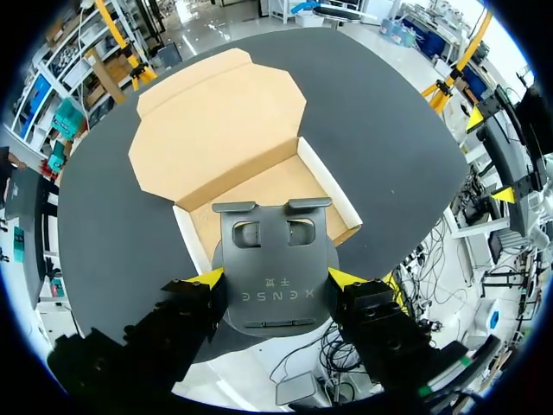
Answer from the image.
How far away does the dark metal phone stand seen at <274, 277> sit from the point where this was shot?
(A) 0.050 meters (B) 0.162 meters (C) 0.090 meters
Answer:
(C) 0.090 meters
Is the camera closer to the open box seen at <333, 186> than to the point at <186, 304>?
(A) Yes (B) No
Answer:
(B) No
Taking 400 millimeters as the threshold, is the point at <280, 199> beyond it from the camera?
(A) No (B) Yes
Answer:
(A) No
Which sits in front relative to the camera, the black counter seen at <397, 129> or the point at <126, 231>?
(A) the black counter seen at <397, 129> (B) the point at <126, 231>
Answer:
(B) the point at <126, 231>
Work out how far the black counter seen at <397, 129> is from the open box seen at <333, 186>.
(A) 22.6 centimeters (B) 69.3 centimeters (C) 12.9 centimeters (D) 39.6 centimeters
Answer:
(A) 22.6 centimeters
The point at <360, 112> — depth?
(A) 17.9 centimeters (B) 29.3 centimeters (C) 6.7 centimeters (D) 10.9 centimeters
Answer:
(B) 29.3 centimeters
